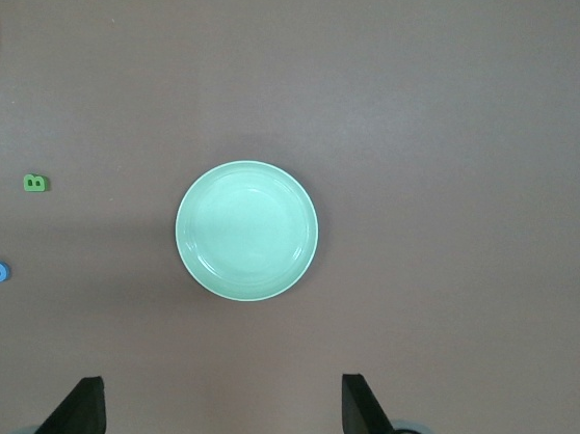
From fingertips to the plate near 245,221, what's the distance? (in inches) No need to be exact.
17 inches
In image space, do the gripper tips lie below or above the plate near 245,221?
below
